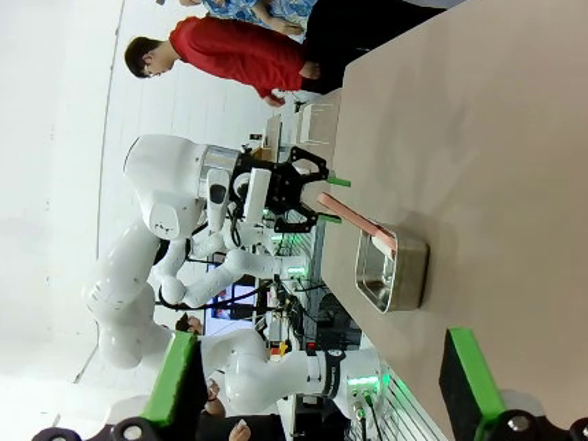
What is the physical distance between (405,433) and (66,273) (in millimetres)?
3829

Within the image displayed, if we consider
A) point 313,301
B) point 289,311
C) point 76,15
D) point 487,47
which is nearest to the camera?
point 487,47

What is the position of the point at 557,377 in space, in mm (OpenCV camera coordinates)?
(247, 150, 406)

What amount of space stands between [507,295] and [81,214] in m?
4.146

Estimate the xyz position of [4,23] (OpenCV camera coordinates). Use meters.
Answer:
(-2.671, -1.767, 3.734)

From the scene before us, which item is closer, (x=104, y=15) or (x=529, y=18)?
(x=529, y=18)

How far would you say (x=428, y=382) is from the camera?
2.194 feet

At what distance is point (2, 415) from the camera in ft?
10.764

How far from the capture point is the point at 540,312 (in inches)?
17.50

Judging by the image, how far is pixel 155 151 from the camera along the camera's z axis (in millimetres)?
741

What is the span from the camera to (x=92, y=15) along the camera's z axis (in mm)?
3870

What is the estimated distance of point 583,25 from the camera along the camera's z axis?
0.400 metres

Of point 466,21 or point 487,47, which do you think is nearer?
point 487,47

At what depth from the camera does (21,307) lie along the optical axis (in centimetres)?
405.9

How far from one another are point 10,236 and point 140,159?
4.003m

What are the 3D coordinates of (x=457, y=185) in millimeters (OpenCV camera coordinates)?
(222, -48, 648)

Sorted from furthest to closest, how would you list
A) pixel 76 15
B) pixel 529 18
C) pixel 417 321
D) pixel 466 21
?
pixel 76 15
pixel 417 321
pixel 466 21
pixel 529 18

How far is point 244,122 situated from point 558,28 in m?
3.917

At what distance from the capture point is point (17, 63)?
149.93 inches

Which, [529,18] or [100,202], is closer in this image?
[529,18]

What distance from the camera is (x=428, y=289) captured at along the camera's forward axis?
704 millimetres

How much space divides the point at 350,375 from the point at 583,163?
920mm

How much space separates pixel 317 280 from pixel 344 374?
1102mm
